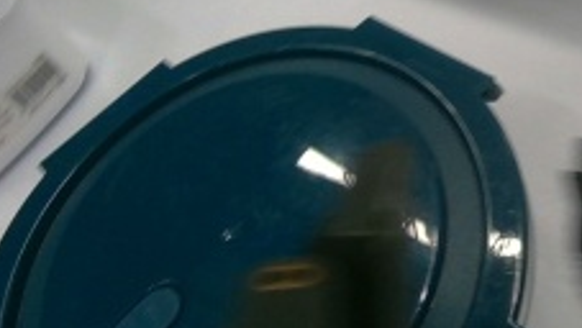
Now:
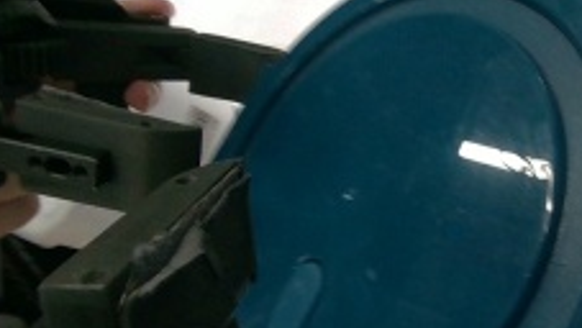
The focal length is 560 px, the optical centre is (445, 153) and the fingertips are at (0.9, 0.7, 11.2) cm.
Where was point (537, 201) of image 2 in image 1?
[415, 283]
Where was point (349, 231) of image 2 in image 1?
[217, 267]
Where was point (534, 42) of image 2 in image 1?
[438, 144]
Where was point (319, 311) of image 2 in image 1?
out of view
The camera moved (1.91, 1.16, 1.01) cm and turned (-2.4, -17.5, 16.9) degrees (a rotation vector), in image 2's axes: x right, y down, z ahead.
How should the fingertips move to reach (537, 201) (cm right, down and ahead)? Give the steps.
In image 1: (415, 283)
Lens distortion: small
Corrected for the turn = (415, 283) rotated by (2.4, 17.5, -16.9) degrees = (624, 241)
Disparity in x = 624 - 537 = 87 px
Pixels from centre = 624 - 445 = 179 px
Depth = (focal length * move right - pixels from centre * move ahead) / disparity = (560 * 1.91 - 179 * 1.01) / 87 = (1069.6 - 180.79) / 87 = 888.81 / 87 = 10.2 cm
Right of the camera = (x - centre x) * depth / focal length = (537 - 445) * 10.2 / 560 = 1.7 cm
Down from the camera = (y - centre y) * depth / focal length = (201 - 153) * 10.2 / 560 = 0.9 cm
From the fingertips = (right, down, depth) - fingertips = (1.7, 0.9, 10.2) - (0.9, 0.7, 11.2) = (0.8, 0.2, -1.0) cm
Between the fingers? yes
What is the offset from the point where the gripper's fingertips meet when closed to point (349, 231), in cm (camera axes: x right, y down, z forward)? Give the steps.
In image 1: (217, 267)
Lens distortion: small
Corrected for the turn = (217, 267) rotated by (2.4, 17.5, -16.9) degrees = (434, 269)
Disparity in x = 434 - 349 = 85 px
Pixels from centre = 434 - 445 = -11 px
Depth = (focal length * move right - pixels from centre * move ahead) / disparity = (560 * 1.91 - (-11) * 1.01) / 85 = (1069.6 - (-11.11)) / 85 = 1080.71 / 85 = 12.7 cm
Right of the camera = (x - centre x) * depth / focal length = (349 - 445) * 12.7 / 560 = -2.2 cm
Down from the camera = (y - centre y) * depth / focal length = (231 - 153) * 12.7 / 560 = 1.8 cm
From the fingertips = (right, down, depth) - fingertips = (-2.2, 1.8, 12.7) - (0.9, 0.7, 11.2) = (-3.1, 1.1, 1.5) cm
Between the fingers? maybe
